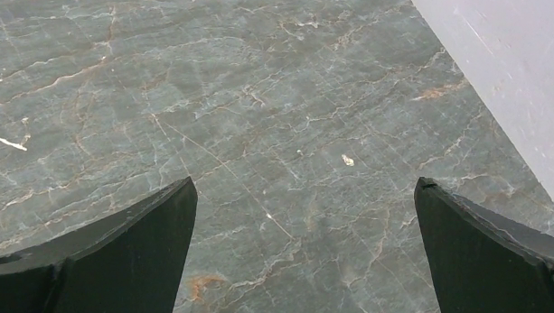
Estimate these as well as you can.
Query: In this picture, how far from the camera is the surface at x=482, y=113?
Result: roughly 318 mm
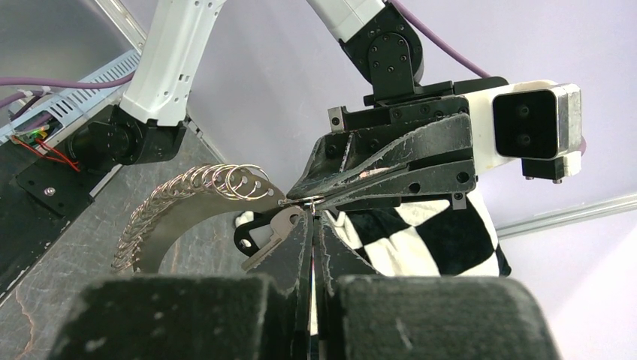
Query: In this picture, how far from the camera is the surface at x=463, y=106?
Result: roughly 206 mm
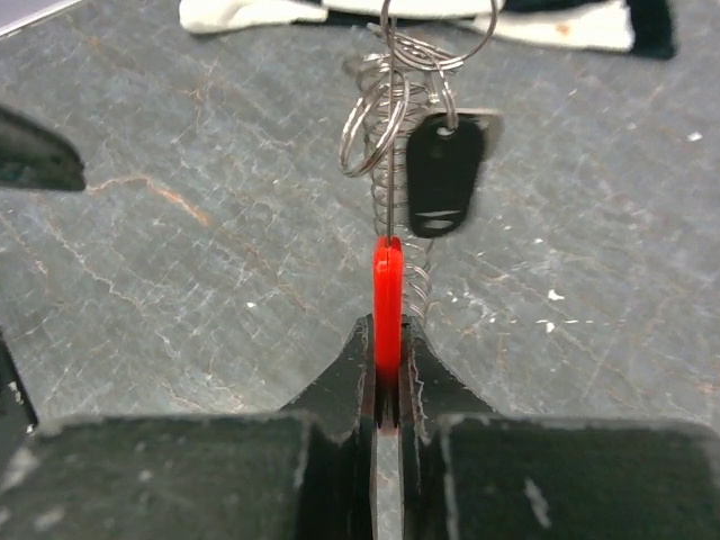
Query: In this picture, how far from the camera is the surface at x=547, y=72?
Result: roughly 432 mm
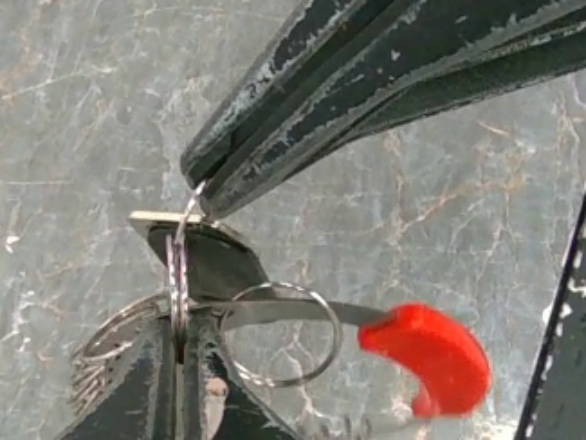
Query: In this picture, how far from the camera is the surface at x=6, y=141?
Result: roughly 531 mm
